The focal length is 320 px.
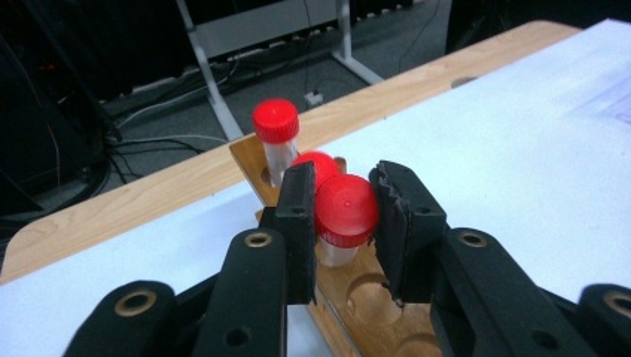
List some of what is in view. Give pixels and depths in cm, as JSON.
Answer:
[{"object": "red-capped tube", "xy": [343, 216], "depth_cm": 8.8}]

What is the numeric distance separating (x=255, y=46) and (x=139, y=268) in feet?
6.546

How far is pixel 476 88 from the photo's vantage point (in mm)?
382

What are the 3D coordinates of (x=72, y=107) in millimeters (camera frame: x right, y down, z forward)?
(-970, -285, 1278)

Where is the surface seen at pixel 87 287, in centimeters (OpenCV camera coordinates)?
(-17.9, 8.5, 25.1)

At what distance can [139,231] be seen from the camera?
11.28 inches

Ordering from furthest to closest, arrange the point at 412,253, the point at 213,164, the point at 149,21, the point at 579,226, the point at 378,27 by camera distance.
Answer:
the point at 378,27 > the point at 149,21 > the point at 213,164 > the point at 579,226 > the point at 412,253

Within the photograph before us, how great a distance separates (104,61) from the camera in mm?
1705

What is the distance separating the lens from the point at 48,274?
26.5cm

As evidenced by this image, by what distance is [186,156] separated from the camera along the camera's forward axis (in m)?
1.389

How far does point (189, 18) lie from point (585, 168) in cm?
146.4

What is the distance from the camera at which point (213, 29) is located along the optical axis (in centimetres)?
145.3

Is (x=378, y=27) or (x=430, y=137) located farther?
(x=378, y=27)

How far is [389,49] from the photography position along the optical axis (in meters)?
1.885

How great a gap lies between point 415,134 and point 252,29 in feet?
4.687

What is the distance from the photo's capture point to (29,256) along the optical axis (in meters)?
0.305

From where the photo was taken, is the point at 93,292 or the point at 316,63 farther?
the point at 316,63
